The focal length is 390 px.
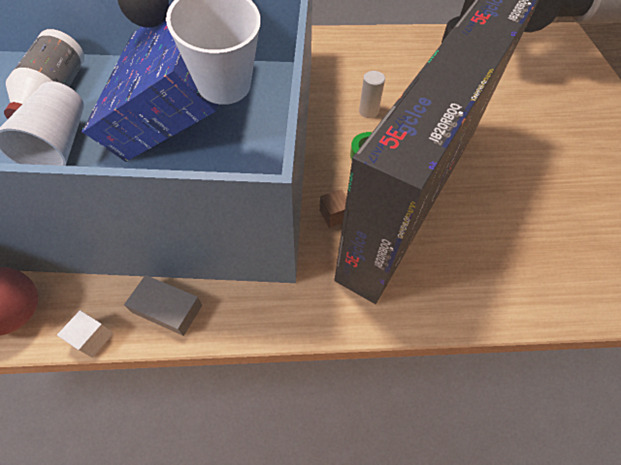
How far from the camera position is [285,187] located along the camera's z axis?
11.25 inches

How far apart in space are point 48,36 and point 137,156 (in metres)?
0.235

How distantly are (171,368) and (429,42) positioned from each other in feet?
3.659

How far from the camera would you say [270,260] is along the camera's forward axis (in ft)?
1.253

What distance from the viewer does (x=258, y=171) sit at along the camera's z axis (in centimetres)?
50.6

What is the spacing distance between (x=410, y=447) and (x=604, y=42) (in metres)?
1.724

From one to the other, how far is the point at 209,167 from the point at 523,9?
0.384 metres

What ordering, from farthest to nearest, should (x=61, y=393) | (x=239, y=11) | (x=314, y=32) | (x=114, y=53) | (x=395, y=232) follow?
(x=61, y=393) → (x=314, y=32) → (x=114, y=53) → (x=239, y=11) → (x=395, y=232)

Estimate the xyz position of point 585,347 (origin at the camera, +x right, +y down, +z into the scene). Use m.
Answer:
(0.292, 0.122, 0.413)

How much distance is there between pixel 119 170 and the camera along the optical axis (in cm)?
28.6

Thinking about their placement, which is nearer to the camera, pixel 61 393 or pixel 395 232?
pixel 395 232

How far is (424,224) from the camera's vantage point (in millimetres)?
469

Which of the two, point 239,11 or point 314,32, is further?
point 314,32

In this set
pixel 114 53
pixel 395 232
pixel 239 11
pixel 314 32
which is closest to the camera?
pixel 395 232

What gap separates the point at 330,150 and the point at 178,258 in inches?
10.07

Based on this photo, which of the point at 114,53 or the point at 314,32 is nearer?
the point at 114,53

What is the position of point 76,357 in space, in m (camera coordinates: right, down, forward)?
(-0.228, 0.122, 0.379)

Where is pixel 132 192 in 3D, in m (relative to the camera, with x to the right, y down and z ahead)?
(-0.137, -0.031, 0.299)

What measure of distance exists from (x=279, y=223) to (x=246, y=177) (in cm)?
5.7

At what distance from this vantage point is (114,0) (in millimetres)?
563

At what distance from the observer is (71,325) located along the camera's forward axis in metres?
0.368

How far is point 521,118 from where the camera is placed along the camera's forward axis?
0.572 m

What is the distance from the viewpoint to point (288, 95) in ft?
1.933
